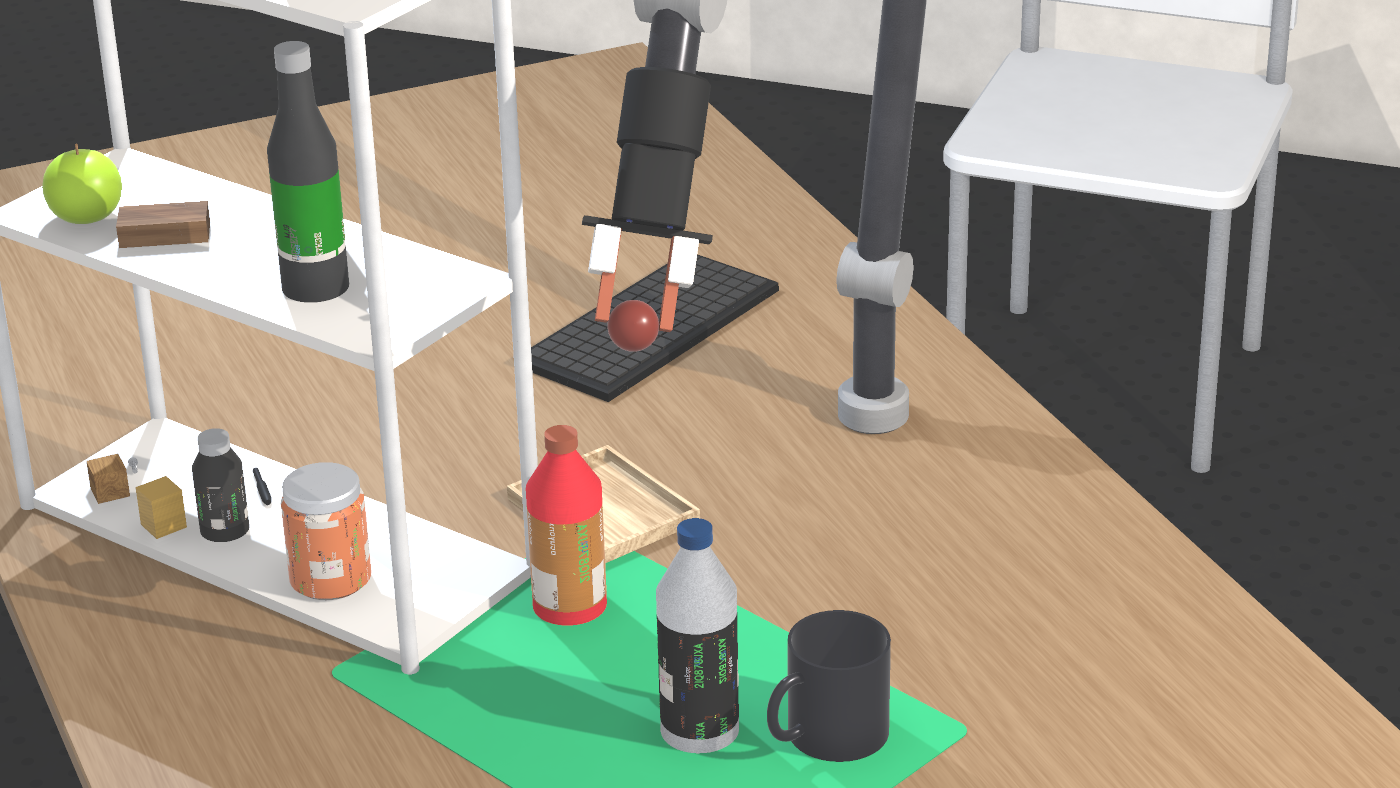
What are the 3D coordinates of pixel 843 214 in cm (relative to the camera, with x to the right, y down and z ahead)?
(24.9, -31.1, 492.0)

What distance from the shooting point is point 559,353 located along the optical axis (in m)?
3.040

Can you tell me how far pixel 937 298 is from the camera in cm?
465.3

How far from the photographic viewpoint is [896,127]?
2791 millimetres

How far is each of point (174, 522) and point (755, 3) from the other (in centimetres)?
278.7

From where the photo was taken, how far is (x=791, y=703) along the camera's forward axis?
2454mm

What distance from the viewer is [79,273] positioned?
10.682 ft

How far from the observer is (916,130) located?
5204mm

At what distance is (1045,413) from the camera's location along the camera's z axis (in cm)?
294.6

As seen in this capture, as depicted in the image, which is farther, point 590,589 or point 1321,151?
point 1321,151

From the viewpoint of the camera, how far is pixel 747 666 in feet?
8.441

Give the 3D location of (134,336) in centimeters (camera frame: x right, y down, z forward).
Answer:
(-62.3, -6.3, 312.6)

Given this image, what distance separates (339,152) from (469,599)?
1.022 meters

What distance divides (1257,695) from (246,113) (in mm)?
3211

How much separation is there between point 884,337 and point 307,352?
0.650 metres

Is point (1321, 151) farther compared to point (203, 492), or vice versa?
point (1321, 151)

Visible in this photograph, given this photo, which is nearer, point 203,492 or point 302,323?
point 302,323
